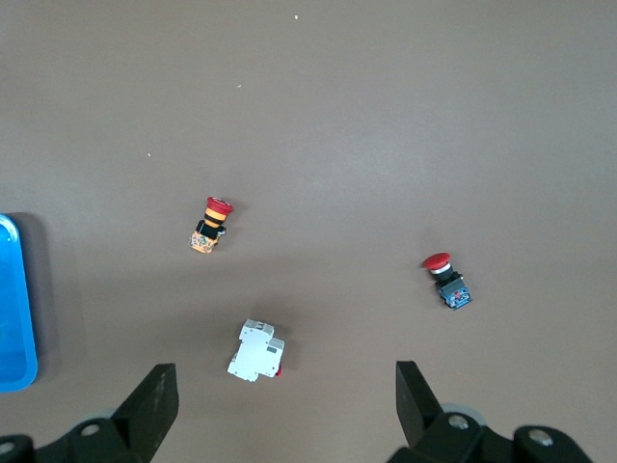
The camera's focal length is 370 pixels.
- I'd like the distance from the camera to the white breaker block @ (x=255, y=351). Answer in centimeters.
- 53.3 cm
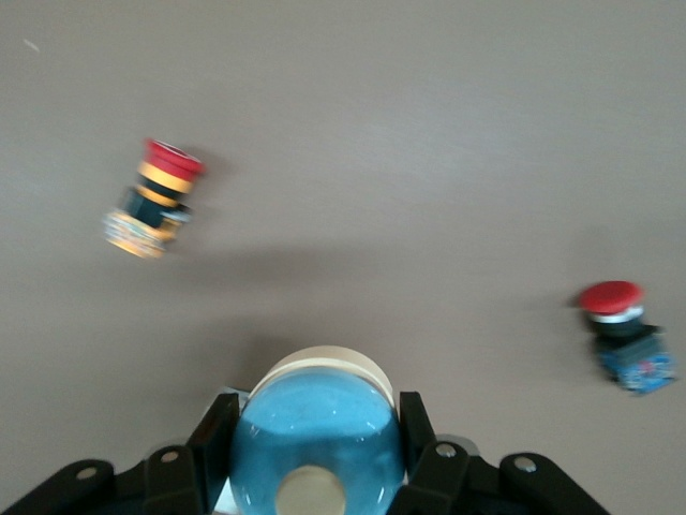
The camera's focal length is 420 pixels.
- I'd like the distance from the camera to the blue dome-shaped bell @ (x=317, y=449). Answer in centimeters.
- 12.6 cm
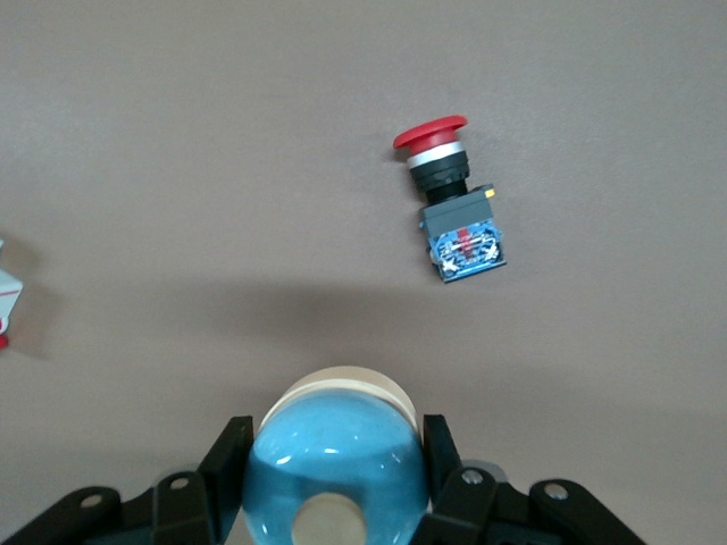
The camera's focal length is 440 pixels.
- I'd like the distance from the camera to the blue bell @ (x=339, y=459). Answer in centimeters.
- 12.4 cm
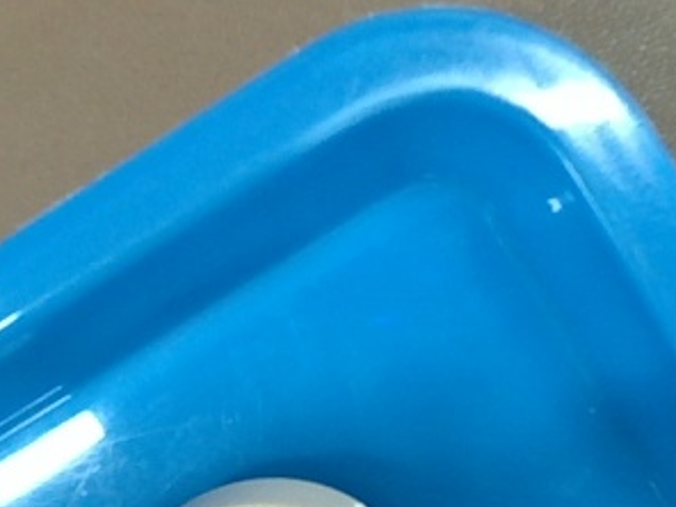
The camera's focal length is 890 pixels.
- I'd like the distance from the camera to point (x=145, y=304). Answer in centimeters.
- 15.3 cm
